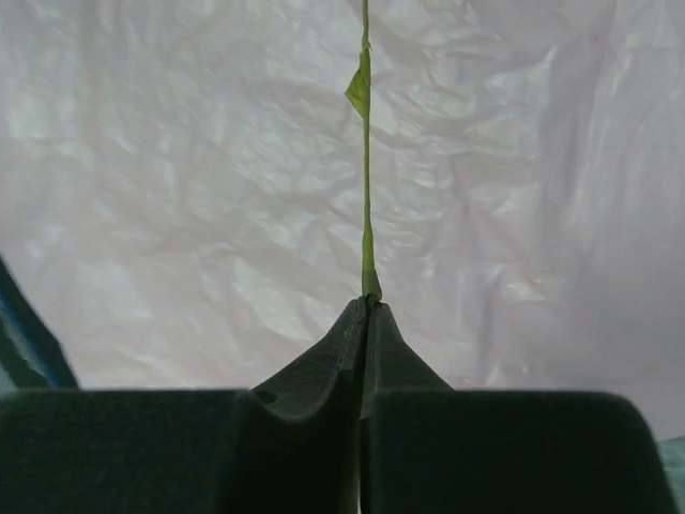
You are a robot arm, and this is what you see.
I'm checking: the surface at 398,339 further than 0.07 m from the camera?
(A) Yes
(B) No
(A) Yes
Estimate the depth separation of the surface at 317,205 relative to the surface at 630,262.
(A) 0.061 m
(B) 0.092 m
(A) 0.061 m
How far is the surface at 280,257 from where the picture was taken?
(A) 0.675 m
(B) 0.279 m
(C) 0.434 m
(B) 0.279 m
